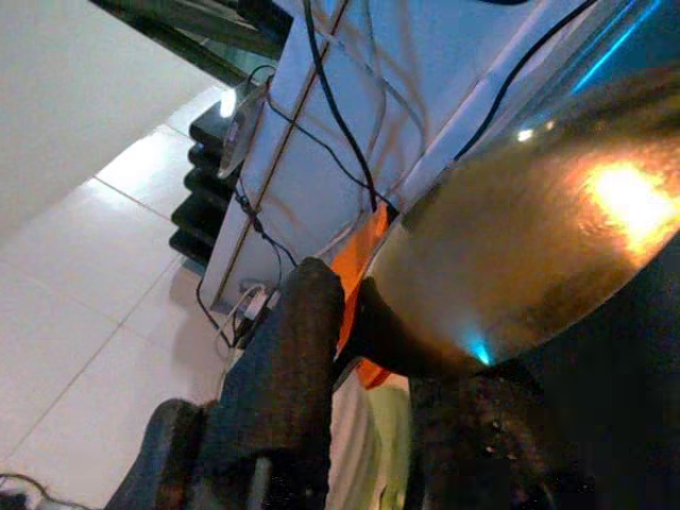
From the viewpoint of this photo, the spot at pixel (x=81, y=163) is 95.4 centimetres away.
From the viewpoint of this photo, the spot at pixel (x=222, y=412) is 6.3 centimetres away.
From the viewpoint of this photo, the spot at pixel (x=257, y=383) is 6.3 centimetres away.
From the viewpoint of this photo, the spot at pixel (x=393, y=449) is 25.2 centimetres away.
